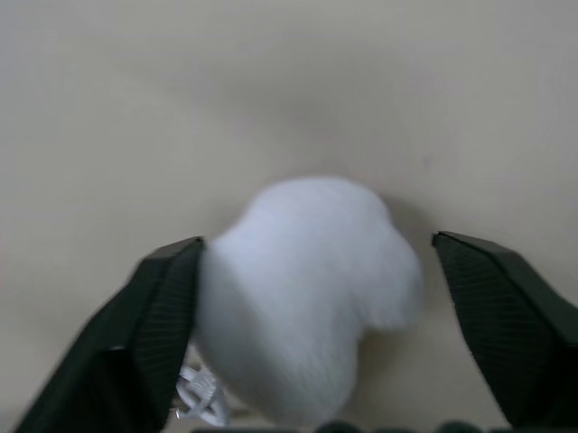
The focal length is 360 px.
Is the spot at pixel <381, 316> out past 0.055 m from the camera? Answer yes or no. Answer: Yes
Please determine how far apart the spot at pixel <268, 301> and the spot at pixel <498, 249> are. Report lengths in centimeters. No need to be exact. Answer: About 5 cm apart.
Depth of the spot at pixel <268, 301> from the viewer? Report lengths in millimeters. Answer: It's roughly 82 mm from the lens.
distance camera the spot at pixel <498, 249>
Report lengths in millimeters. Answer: The depth is 80 mm.
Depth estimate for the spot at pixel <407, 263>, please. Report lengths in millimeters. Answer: It's about 95 mm away.
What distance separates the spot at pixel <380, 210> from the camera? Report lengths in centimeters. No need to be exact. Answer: 10 cm or so.
